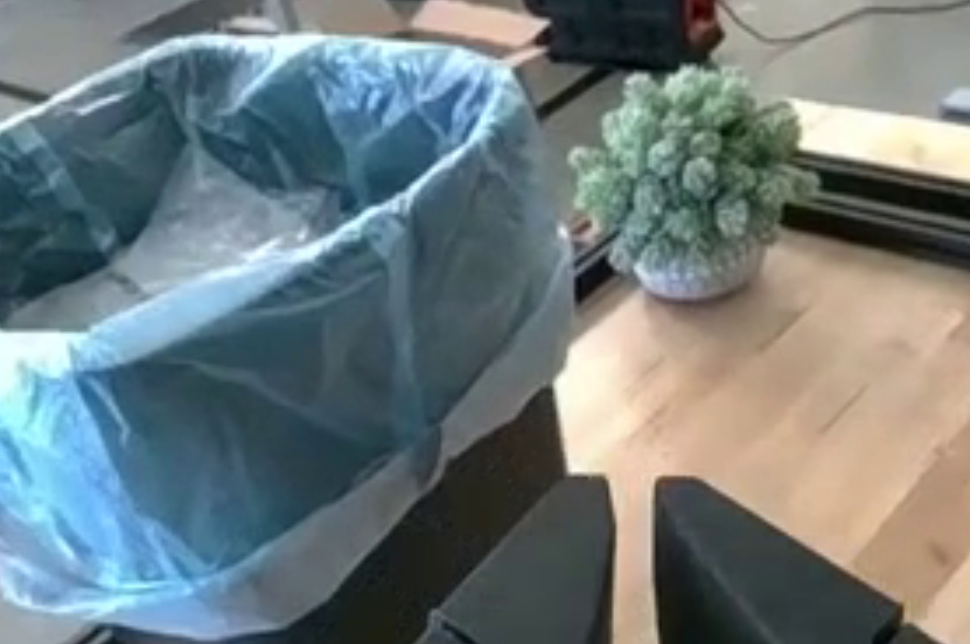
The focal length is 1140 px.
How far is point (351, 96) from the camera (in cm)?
42.9
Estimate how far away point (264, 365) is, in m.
0.30
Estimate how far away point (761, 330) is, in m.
0.72
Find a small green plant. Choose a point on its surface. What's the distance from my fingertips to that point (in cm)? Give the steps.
Where the fingertips would meet: at (621, 533), depth ~ 11.0 cm
Small green plant: at (691, 180), depth ~ 67.2 cm
Ahead = object depth - fingertip depth = 67.2 - 11.0 = 56.2 cm
Right of the fingertips ~ 9.4 cm
Down from the fingertips ~ -11.1 cm
Distance = sqrt(ahead**2 + right**2 + down**2) = sqrt(56.2**2 + 9.4**2 + (-11.1)**2) = 58.1 cm
